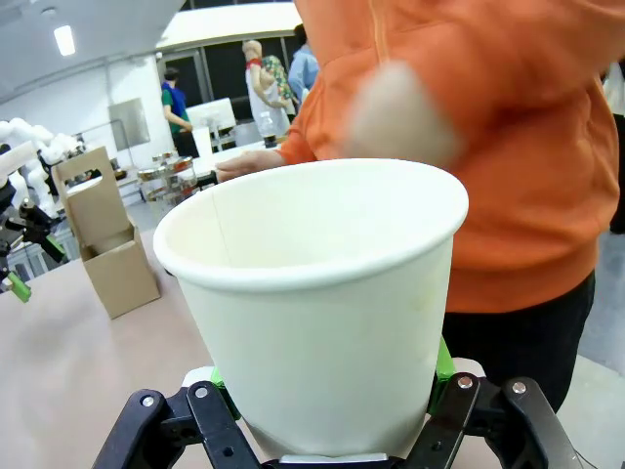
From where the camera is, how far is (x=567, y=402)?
0.993 metres

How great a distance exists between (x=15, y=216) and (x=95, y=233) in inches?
5.60

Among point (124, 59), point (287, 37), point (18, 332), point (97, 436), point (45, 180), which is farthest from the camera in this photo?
point (287, 37)

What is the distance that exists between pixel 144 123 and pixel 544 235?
6.544m

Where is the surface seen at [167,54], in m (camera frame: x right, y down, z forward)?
(-2.594, -3.374, 5.374)

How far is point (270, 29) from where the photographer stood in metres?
6.079

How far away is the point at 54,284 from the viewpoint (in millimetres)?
595

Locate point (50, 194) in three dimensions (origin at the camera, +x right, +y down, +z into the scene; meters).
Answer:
(-2.196, -0.403, 2.389)

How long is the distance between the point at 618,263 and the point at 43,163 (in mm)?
4102

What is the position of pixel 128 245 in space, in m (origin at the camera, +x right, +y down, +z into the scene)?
(-0.244, 0.003, 0.429)

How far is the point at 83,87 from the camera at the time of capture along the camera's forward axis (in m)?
4.769

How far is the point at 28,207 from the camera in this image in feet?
1.257

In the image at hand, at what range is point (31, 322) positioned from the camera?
45.7 centimetres

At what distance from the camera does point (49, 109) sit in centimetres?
451.4

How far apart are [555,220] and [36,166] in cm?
299.8

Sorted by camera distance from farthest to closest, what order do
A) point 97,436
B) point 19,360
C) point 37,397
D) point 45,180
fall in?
point 45,180
point 19,360
point 37,397
point 97,436

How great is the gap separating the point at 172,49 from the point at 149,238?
6192 millimetres

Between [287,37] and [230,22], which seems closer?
[230,22]

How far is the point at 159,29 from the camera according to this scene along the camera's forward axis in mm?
4218

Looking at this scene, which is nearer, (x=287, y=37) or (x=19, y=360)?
(x=19, y=360)

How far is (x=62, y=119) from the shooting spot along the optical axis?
469.9 centimetres

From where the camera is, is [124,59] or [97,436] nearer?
[97,436]

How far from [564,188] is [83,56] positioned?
600.9 cm
